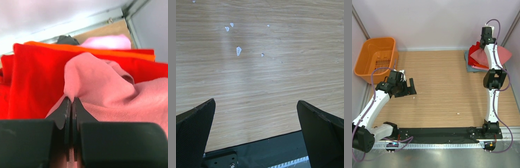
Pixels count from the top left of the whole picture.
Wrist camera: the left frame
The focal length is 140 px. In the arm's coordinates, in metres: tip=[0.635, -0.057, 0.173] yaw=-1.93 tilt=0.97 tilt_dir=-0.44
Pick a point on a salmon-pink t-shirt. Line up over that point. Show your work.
Salmon-pink t-shirt: pixel (119, 94)
Going straight down, the gripper lands at: (65, 98)
Error right in the image ~ 0.052 m
Error up in the image ~ 0.007 m
Image right, in the arm's axes = (cos(yaw), sin(yaw)) = (cos(-1.93), sin(-1.93)) = (-0.352, -0.936)
Image up, in the arm's axes = (-sin(yaw), cos(yaw)) = (0.936, -0.352)
Move = error right * image right + error up * image up = 0.052 * (-0.352, -0.936) + 0.007 * (0.936, -0.352) = (-0.012, -0.051) m
Goal = tip + move = (0.635, -0.057) + (-0.012, -0.051) = (0.623, -0.108) m
Length of the move = sqrt((-0.012)**2 + (-0.051)**2) = 0.052 m
Lined up to begin with (within 0.02 m)? 0.052 >= 0.02, so no
